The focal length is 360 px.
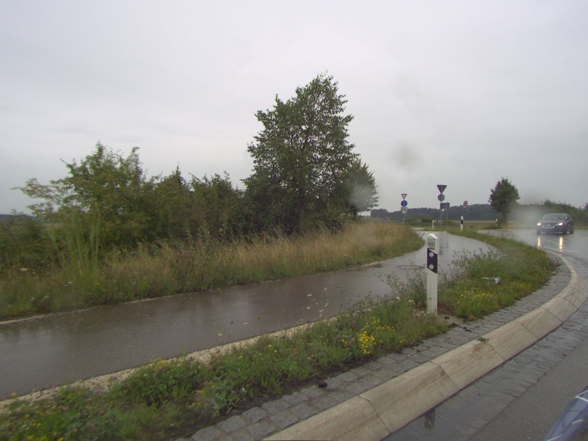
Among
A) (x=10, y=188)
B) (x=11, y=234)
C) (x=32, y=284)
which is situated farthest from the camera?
(x=10, y=188)

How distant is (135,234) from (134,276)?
3701 millimetres

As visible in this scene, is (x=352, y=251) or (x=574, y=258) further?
(x=574, y=258)

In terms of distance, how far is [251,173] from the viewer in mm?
14912

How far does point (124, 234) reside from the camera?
994cm

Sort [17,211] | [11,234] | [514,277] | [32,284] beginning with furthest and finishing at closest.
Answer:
[17,211] → [11,234] → [514,277] → [32,284]

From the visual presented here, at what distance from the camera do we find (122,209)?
10280mm

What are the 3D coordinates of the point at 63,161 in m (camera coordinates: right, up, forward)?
(-6.91, 1.70, 10.90)

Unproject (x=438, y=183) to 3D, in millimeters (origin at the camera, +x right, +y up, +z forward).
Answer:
(12428, 3097, 31347)

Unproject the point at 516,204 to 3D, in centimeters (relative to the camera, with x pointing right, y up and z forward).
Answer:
(2693, 192, 4403)

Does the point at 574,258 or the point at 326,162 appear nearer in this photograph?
the point at 574,258

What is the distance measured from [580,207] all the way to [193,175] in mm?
52134

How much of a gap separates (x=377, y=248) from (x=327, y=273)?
2.91m

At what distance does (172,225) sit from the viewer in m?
11.3

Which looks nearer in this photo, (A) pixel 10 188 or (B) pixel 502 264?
(B) pixel 502 264

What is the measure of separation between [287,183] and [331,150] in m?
2.27

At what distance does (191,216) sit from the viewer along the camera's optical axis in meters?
11.5

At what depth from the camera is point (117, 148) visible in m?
11.2

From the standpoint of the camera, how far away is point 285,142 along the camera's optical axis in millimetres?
11791

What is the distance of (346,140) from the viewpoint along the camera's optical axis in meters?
13.3

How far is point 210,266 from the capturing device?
7.39m

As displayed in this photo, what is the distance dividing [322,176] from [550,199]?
4413 cm

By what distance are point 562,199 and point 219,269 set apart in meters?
55.6
